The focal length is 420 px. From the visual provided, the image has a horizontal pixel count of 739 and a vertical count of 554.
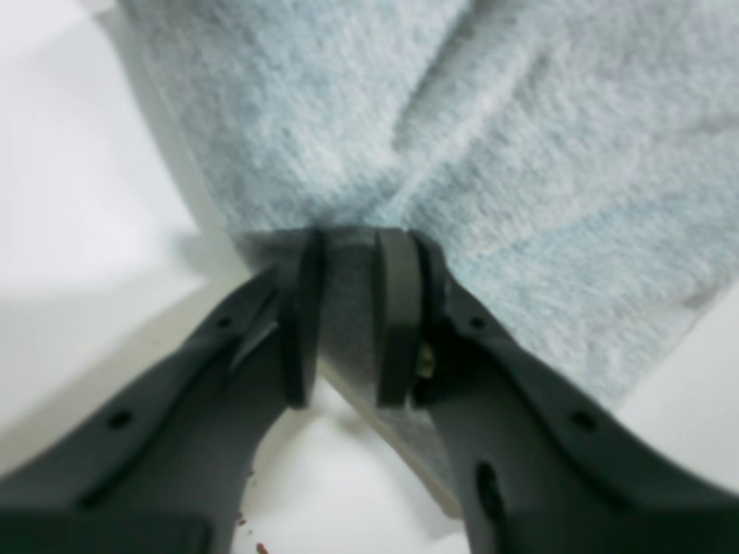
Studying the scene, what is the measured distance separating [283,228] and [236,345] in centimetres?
3.8

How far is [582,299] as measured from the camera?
0.127 m

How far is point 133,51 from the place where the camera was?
9.5 centimetres

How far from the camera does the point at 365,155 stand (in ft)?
0.340

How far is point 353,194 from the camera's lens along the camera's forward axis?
0.105m

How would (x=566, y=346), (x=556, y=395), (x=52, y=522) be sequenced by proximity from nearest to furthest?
(x=52, y=522)
(x=556, y=395)
(x=566, y=346)

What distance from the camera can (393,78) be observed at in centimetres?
10.3

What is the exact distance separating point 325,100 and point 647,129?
9.4cm

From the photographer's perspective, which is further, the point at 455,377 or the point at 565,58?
the point at 565,58

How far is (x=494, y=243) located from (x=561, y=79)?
0.048 metres

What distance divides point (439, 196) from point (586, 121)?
0.048 m

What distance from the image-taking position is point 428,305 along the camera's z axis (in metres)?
0.085

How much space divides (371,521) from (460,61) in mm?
135

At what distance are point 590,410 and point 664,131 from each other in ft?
0.340

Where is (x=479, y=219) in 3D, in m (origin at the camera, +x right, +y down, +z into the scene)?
(0.030, -0.016, 0.115)

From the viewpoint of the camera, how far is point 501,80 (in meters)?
0.112

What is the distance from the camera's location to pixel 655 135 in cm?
12.5

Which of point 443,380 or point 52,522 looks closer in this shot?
point 52,522

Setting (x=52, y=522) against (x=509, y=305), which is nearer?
(x=52, y=522)

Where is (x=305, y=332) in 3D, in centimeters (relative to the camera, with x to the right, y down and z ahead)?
(-1.3, 1.1, 8.6)

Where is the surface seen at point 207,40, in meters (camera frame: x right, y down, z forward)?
(-0.037, -0.053, 0.093)

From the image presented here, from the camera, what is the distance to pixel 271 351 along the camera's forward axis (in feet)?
0.267

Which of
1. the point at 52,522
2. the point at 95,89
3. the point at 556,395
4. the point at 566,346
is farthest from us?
the point at 566,346
